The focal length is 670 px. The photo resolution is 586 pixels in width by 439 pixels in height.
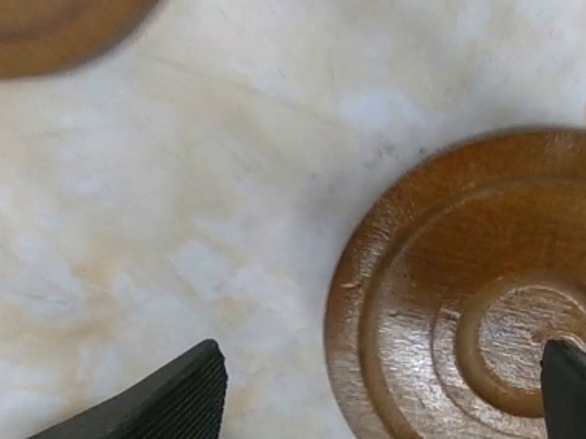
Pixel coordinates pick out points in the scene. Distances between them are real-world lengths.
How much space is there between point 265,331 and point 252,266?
0.019 meters

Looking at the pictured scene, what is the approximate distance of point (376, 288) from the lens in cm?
16.8

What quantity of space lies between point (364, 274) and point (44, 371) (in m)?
0.111

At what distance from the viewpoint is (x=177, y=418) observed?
11.5 cm

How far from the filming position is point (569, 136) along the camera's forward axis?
0.144 metres

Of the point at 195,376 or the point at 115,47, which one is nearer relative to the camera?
the point at 195,376

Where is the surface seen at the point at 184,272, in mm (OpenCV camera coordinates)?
(-30, 15, 193)

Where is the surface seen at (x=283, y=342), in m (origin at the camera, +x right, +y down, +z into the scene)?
(-0.002, 0.035, 0.189)

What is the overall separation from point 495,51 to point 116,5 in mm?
91

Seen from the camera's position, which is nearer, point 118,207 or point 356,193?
point 356,193

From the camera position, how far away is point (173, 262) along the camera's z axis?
193 mm

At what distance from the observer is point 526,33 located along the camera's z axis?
0.497ft

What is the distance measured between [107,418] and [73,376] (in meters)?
0.121

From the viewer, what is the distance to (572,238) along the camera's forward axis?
0.151 m

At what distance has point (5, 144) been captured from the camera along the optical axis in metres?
0.198

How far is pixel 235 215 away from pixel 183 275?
2.5 cm

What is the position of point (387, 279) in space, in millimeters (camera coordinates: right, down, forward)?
(24, 15, 167)

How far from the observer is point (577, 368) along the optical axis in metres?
0.115

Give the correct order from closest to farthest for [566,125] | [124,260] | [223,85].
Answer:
1. [566,125]
2. [223,85]
3. [124,260]

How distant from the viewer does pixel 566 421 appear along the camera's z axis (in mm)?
120

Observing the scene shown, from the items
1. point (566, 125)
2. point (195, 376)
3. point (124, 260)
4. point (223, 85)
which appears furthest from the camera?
point (124, 260)

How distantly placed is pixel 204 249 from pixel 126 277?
0.027 meters

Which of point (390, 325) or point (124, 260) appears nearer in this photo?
point (390, 325)
